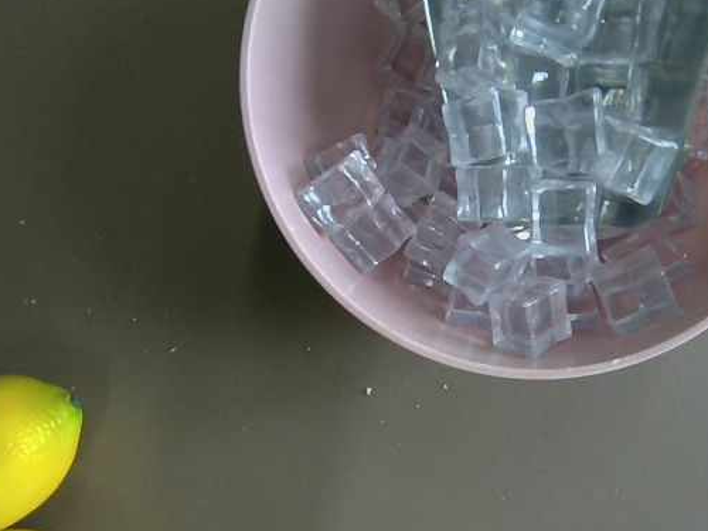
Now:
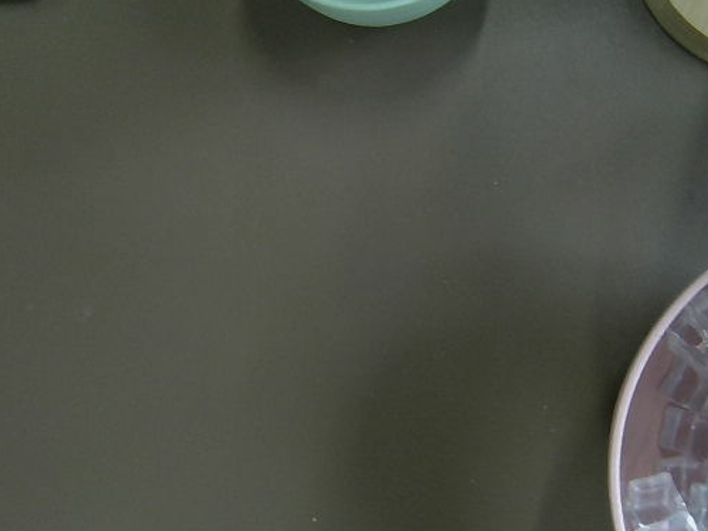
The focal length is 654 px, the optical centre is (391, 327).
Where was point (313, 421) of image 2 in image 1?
[20, 114]
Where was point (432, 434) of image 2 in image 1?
[148, 128]
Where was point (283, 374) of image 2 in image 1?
out of view
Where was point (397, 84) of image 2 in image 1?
out of view
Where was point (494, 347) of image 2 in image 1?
[216, 33]
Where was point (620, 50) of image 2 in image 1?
out of view
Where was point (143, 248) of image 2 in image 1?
out of view
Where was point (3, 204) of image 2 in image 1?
out of view
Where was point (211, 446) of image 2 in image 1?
out of view
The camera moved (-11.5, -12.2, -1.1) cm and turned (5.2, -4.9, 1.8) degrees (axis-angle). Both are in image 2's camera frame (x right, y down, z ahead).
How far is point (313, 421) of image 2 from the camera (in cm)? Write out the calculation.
Match in image 1: (20, 114)
Lens distortion: small
Without the rotation = (20, 114) rotated by (-5.2, 4.9, -1.8) degrees = (93, 196)
Parallax in y = 196 - 421 = -225 px
Pixels from centre = 196 - 327 = -131 px
Depth = (focal length * move down - pixels from centre * move ahead) / parallax = (654 * (-12.2) - (-131) * (-1.1)) / (-225) = (-7978.8 - 144.1) / (-225) = -8122.9 / (-225) = 36.1 cm
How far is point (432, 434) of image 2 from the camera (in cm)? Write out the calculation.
Match in image 1: (148, 128)
Lens distortion: small
Without the rotation = (148, 128) rotated by (-5.2, 4.9, -1.8) degrees = (210, 202)
Parallax in y = 202 - 434 = -232 px
Pixels from centre = 202 - 327 = -125 px
Depth = (focal length * move down - pixels from centre * move ahead) / parallax = (654 * (-12.2) - (-125) * (-1.1)) / (-232) = (-7978.8 - 137.5) / (-232) = -8116.3 / (-232) = 35.0 cm
